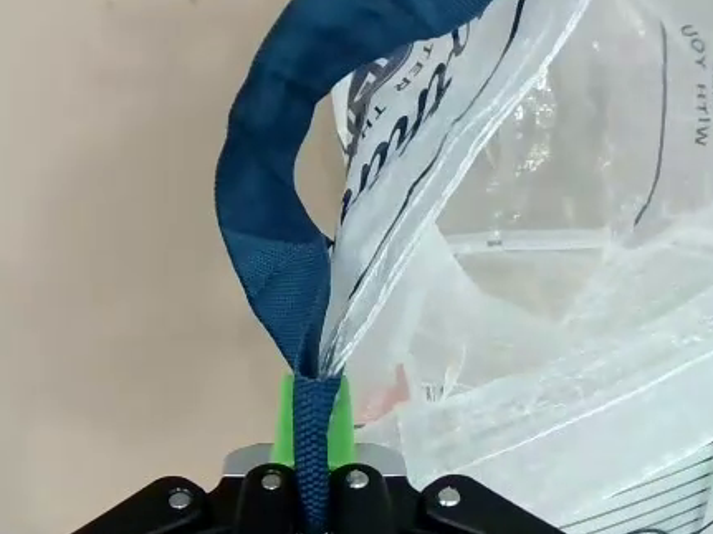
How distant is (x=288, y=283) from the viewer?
13.3cm

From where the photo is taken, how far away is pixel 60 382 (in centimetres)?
40.6

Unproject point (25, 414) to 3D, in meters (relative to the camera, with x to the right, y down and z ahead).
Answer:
(-0.257, 0.119, 0.412)

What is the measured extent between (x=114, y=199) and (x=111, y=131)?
4.5 cm

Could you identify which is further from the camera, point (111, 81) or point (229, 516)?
point (111, 81)

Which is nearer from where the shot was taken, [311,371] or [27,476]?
[311,371]

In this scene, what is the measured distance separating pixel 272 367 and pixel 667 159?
12.43 inches

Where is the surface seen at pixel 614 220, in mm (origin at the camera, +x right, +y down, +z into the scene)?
(183, -31, 399)

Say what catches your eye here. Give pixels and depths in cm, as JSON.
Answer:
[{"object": "navy handle", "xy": [270, 207], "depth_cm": 13.2}]

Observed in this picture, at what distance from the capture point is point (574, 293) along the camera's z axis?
1.314 ft

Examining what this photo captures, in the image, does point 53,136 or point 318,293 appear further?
point 53,136

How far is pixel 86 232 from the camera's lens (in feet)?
1.221

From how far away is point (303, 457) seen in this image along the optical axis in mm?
111

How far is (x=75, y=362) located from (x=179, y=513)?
1.170 ft

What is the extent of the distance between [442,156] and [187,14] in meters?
0.280

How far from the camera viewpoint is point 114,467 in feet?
1.428

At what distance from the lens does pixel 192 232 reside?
0.380 meters

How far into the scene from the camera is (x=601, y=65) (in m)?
0.366
